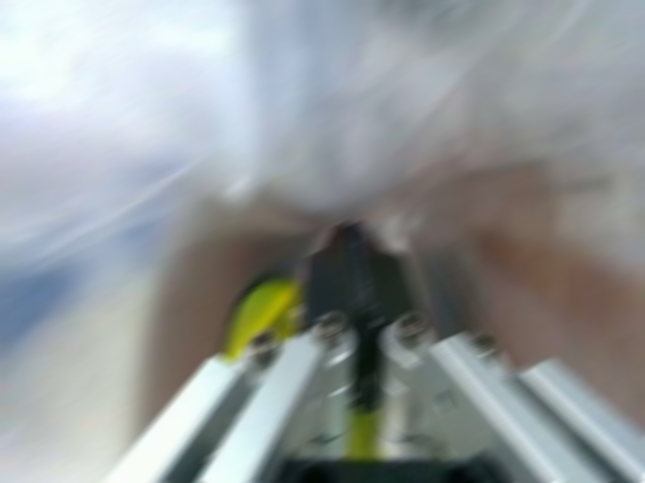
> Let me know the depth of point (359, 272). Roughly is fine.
11 cm
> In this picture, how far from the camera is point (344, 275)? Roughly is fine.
11 cm
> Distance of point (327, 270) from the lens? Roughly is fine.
11 cm
